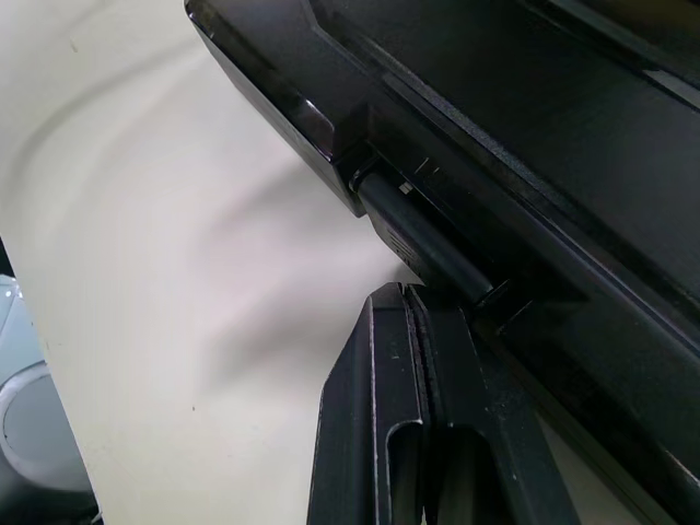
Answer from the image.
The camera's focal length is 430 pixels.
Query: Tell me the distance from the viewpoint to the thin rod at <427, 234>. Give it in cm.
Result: Depth: 7.6 cm.
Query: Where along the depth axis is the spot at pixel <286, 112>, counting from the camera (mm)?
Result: Looks like 85 mm.
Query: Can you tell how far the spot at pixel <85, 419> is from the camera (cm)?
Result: The depth is 11.2 cm.
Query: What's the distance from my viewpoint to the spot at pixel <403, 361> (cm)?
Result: The spot at pixel <403, 361> sits about 6.7 cm away.
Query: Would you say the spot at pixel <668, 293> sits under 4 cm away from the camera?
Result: No.
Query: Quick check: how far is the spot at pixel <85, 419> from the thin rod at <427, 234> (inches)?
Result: Roughly 4.0 in.
